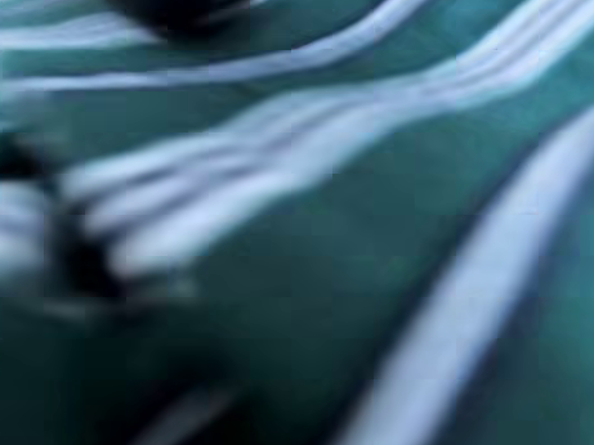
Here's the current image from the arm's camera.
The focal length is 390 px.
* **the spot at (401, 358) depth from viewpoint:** 0.071 m
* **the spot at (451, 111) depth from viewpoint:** 0.106 m
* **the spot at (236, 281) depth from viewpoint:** 0.074 m
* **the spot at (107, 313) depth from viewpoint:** 0.072 m
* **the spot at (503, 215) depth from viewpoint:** 0.090 m
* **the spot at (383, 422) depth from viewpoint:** 0.066 m
